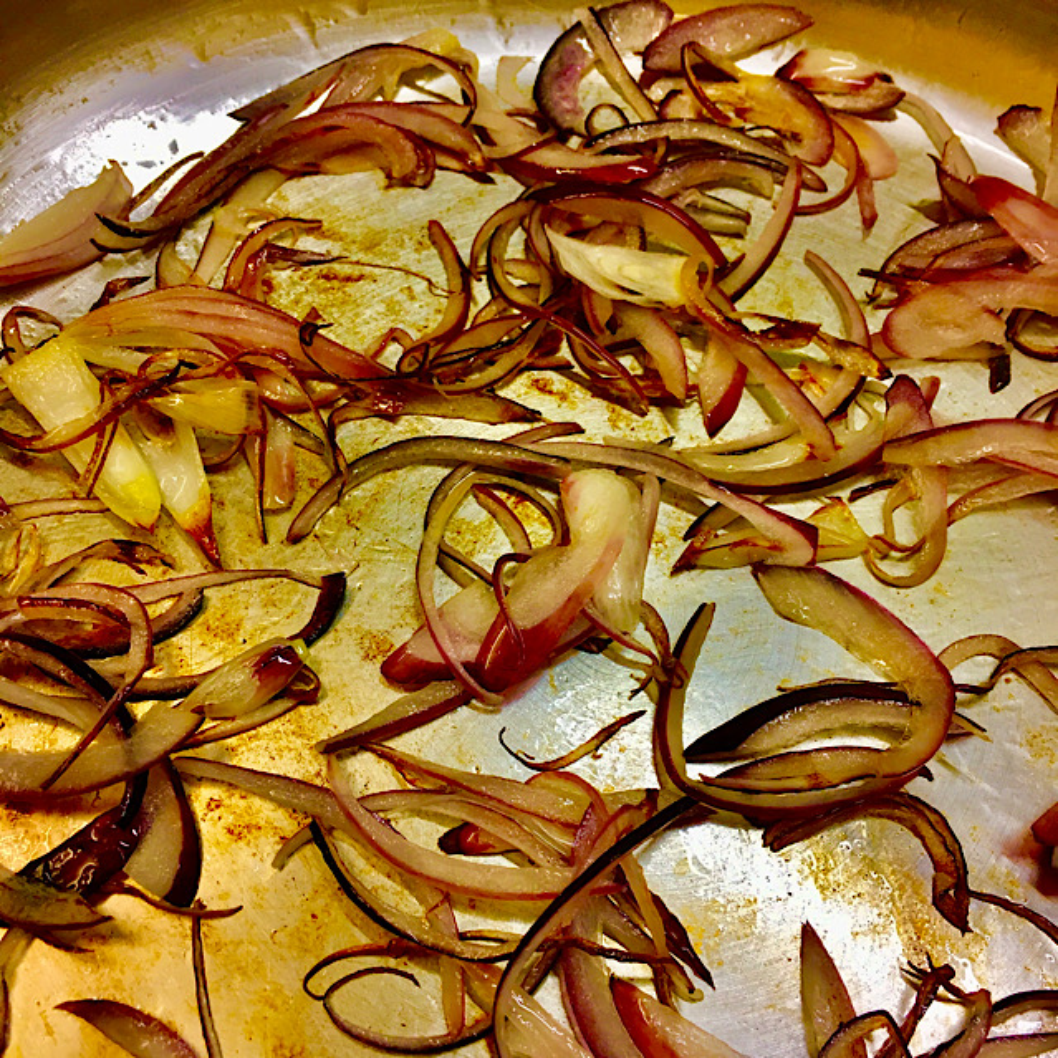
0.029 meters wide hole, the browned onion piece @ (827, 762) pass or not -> Nope
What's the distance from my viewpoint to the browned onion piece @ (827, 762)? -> 0.248 meters
